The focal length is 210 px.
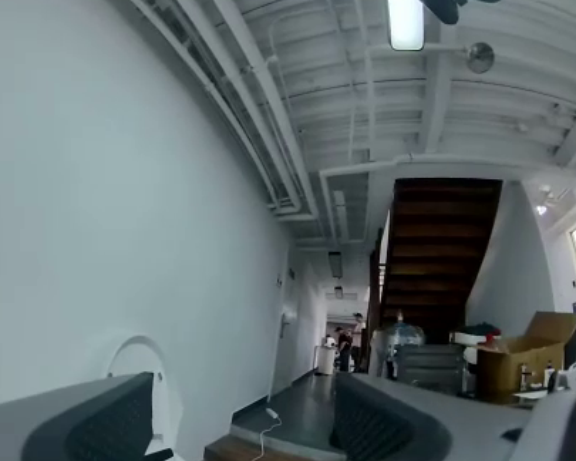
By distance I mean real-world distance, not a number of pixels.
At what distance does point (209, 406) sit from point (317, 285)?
412.9 centimetres

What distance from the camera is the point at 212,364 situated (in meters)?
1.187

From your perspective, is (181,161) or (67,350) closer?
(67,350)

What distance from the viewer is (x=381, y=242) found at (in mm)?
3235

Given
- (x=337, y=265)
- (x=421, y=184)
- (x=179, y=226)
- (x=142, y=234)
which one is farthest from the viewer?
(x=337, y=265)

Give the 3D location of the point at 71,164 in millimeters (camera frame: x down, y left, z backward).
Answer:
(-289, 758, -545)

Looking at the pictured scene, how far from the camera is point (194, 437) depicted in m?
0.873

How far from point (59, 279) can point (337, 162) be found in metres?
2.367

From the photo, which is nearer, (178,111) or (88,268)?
(88,268)

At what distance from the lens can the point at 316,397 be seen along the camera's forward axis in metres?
2.408

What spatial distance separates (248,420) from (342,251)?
9.426 ft

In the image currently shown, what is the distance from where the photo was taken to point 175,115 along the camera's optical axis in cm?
112.4

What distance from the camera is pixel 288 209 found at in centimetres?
247.8

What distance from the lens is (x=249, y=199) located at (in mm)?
1996

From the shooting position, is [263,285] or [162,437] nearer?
[162,437]

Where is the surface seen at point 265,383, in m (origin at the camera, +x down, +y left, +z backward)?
(1.678, 0.195, -1.982)

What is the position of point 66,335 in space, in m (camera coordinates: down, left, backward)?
(0.326, 0.744, -0.427)

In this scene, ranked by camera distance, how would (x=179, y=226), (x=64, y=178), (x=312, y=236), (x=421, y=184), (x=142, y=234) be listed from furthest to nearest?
1. (x=312, y=236)
2. (x=421, y=184)
3. (x=179, y=226)
4. (x=142, y=234)
5. (x=64, y=178)

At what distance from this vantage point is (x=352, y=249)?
140.10 inches

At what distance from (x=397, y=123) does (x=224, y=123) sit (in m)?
1.466

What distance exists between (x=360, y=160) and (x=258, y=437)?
8.772 feet

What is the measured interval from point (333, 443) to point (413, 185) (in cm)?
241.9

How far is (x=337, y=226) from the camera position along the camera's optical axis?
2.929 m
